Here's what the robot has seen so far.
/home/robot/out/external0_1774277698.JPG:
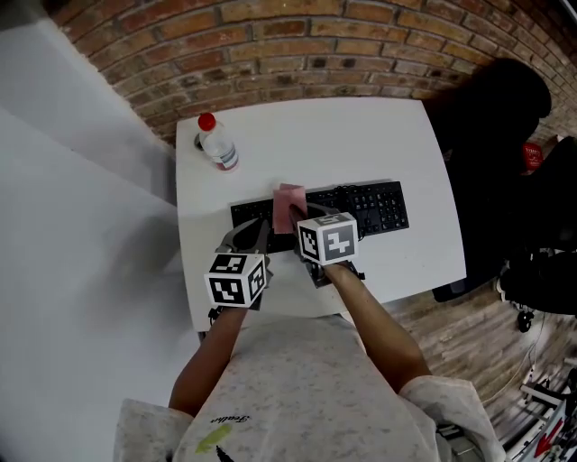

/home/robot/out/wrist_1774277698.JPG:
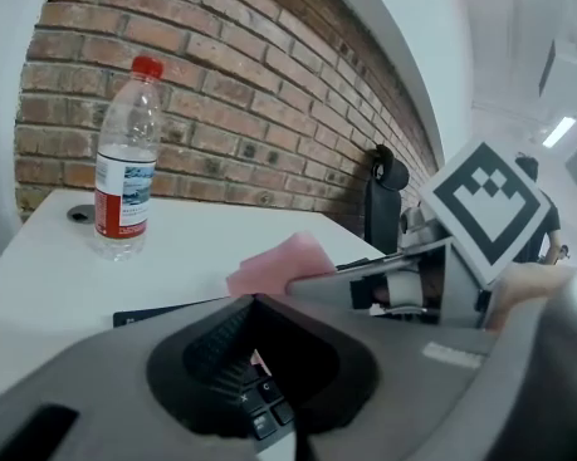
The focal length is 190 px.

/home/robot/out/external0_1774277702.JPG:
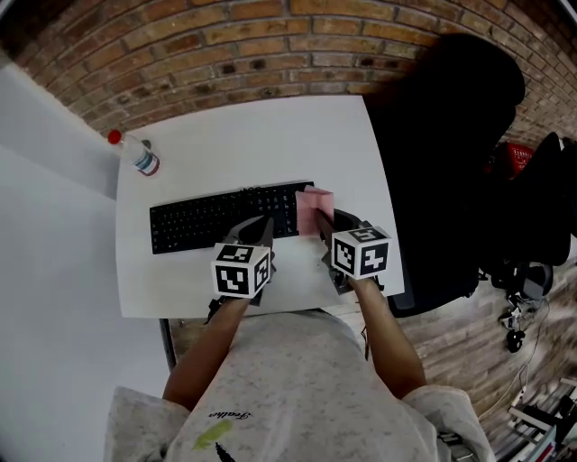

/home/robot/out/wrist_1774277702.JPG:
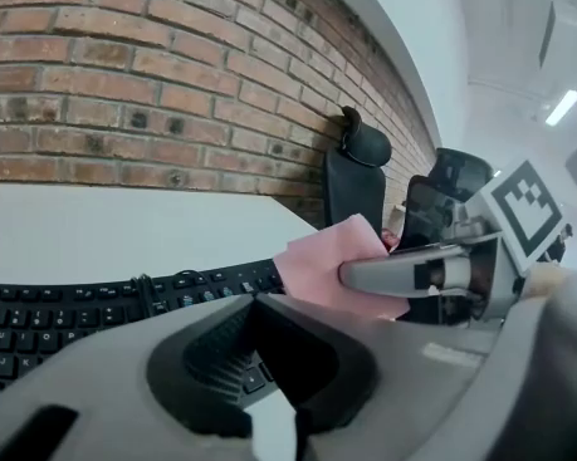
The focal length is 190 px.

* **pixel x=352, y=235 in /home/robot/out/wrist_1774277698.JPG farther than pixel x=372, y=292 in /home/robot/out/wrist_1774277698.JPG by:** 522 mm.
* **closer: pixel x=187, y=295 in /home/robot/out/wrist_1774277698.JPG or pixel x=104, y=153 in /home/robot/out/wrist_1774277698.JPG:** Pixel x=104, y=153 in /home/robot/out/wrist_1774277698.JPG.
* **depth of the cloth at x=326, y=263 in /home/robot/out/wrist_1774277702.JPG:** 185 mm.
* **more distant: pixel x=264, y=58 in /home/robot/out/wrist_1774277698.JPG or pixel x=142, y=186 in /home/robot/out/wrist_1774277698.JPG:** Pixel x=264, y=58 in /home/robot/out/wrist_1774277698.JPG.
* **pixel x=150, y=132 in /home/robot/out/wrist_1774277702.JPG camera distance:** 284 mm.
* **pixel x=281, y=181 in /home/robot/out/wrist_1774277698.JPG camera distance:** 552 mm.
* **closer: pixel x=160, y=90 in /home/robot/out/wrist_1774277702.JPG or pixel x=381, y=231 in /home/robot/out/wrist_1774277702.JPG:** Pixel x=160, y=90 in /home/robot/out/wrist_1774277702.JPG.
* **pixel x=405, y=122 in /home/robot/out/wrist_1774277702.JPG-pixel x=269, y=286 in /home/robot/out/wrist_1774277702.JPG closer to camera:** Pixel x=269, y=286 in /home/robot/out/wrist_1774277702.JPG.
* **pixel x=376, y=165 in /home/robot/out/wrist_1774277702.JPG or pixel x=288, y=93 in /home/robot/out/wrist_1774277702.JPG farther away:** Pixel x=376, y=165 in /home/robot/out/wrist_1774277702.JPG.
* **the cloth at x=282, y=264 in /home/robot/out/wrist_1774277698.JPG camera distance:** 178 mm.
